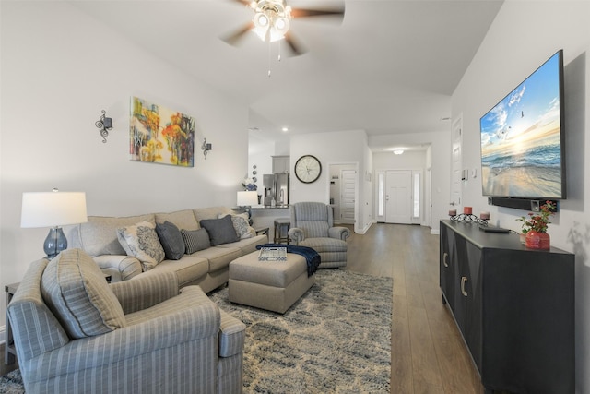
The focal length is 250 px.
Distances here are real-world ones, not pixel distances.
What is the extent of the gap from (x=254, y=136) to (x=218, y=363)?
6.89m

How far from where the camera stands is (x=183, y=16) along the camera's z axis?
245cm

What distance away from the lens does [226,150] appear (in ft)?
14.9

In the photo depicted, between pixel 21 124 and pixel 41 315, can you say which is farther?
pixel 21 124

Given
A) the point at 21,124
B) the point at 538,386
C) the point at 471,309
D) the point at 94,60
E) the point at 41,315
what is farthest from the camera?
the point at 94,60

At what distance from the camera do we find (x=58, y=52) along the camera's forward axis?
7.54ft

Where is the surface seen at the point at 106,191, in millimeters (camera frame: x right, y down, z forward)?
(-2011, -59, 2717)

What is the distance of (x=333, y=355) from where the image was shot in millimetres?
1828

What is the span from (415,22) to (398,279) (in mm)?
2977

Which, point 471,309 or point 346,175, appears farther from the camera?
point 346,175

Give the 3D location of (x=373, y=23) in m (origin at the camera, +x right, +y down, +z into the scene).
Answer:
(0.77, -1.70, 2.50)

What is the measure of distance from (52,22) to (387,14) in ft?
9.89

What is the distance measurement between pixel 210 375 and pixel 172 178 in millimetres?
2812

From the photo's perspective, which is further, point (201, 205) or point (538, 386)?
point (201, 205)

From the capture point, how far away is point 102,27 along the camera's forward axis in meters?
2.63

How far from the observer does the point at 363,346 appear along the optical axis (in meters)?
1.95

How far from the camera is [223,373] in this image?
130 centimetres

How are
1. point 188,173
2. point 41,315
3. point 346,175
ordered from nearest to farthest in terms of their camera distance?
1. point 41,315
2. point 188,173
3. point 346,175

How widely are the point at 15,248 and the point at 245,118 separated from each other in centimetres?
379

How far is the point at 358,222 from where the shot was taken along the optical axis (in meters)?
6.91

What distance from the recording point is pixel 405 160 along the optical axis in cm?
895

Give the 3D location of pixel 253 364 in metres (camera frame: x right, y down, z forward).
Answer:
(-0.28, 1.14, 1.73)

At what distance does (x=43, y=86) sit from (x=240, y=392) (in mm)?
2870
